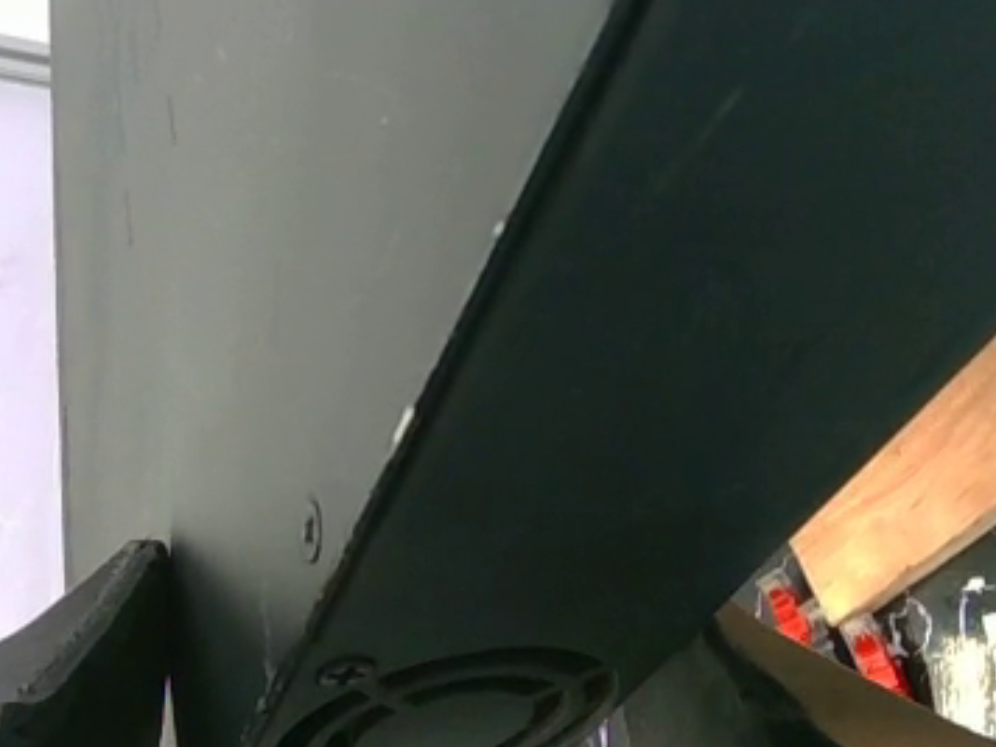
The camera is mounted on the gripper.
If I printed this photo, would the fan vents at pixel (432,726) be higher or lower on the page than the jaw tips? lower
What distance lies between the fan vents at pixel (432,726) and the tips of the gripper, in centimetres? 4.0
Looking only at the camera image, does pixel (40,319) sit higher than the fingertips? yes
